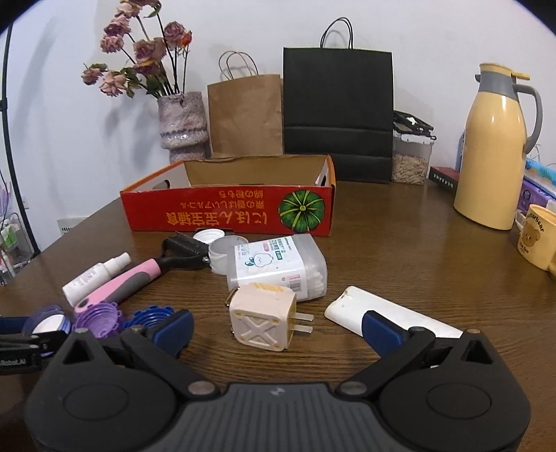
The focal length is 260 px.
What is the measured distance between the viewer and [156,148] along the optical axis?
72.7cm

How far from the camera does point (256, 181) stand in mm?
542

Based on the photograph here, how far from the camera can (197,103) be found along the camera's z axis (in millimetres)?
565

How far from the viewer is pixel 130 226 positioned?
381mm

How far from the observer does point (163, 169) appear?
46.4 cm

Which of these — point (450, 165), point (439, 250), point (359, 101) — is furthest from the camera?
point (450, 165)

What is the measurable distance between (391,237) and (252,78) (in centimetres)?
51.2

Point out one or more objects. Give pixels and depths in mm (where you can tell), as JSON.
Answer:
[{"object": "red carton", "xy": [229, 208], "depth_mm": 335}, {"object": "thermos jug", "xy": [493, 146]}]

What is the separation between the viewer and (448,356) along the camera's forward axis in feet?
0.209

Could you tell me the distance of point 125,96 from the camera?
639 mm

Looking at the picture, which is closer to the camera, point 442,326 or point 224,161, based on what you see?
point 442,326

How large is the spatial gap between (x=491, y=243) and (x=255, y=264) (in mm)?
376

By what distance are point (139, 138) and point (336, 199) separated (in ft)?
2.242

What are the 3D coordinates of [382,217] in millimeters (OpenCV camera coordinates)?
(170, -56, 397)

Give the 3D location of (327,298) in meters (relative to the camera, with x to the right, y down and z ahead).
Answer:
(0.045, 0.044, 0.237)

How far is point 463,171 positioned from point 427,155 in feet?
0.529

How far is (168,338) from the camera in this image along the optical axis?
99 millimetres

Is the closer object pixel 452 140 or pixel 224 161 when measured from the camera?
pixel 224 161
